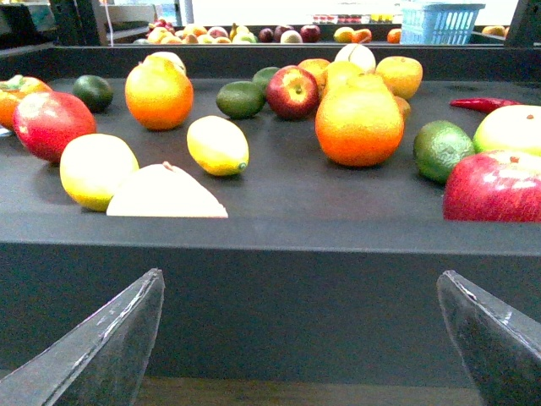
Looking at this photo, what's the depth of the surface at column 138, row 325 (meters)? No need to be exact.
0.08 meters.
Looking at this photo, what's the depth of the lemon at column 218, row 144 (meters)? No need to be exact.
0.34 meters.
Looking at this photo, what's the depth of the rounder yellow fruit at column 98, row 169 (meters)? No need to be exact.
0.28 meters.
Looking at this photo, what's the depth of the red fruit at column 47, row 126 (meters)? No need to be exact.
0.36 meters.
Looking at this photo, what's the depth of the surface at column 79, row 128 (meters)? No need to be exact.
0.38 meters.
